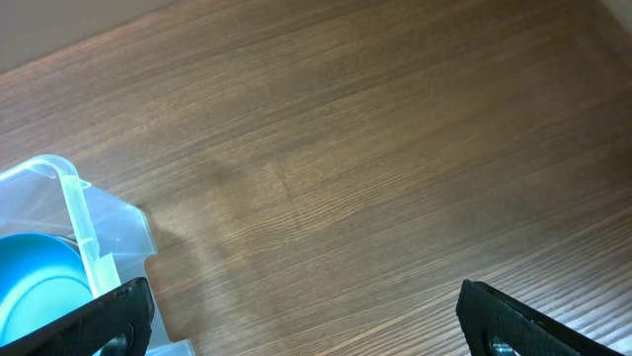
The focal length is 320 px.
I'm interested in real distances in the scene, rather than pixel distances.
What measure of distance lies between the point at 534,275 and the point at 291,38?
16.36 inches

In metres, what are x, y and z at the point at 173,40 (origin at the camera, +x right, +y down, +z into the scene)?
(-0.199, -0.195, 0.454)

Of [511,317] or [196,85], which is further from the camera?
[196,85]

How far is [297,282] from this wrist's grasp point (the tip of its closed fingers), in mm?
276

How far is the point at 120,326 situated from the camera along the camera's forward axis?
0.256 feet

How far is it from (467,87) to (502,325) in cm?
39.6

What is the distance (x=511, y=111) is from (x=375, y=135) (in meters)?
0.172

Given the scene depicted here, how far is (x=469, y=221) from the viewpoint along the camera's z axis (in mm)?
364

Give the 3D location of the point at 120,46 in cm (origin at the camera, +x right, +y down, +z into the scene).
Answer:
(-27.6, -18.6, 45.6)

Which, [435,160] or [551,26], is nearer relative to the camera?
[435,160]

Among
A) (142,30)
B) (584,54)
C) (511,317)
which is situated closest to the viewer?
(511,317)

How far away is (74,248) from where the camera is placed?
11.86 inches

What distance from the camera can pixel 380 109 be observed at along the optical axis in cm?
40.7

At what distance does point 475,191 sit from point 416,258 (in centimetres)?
10.6

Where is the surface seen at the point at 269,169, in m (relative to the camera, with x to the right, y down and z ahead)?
(-0.054, -0.009, 0.395)

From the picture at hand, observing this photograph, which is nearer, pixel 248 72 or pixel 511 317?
pixel 511 317

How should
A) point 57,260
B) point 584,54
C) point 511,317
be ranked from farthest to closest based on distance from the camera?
point 584,54 > point 57,260 > point 511,317

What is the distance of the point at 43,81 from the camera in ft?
1.470

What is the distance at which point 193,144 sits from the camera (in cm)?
40.9

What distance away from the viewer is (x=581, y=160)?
37.5cm

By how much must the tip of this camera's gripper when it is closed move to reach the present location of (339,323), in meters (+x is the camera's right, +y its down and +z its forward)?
(0.028, 0.123, 0.249)

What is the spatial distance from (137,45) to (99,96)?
0.294 ft

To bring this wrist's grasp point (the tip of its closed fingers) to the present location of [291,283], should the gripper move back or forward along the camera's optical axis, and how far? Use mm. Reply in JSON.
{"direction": "forward", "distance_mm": 263}

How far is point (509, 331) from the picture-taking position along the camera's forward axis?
0.242ft

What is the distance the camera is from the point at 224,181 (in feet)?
1.292

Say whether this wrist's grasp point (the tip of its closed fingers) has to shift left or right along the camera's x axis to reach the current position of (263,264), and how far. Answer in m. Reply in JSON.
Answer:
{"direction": "left", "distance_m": 0.057}

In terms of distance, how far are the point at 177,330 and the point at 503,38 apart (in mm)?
544
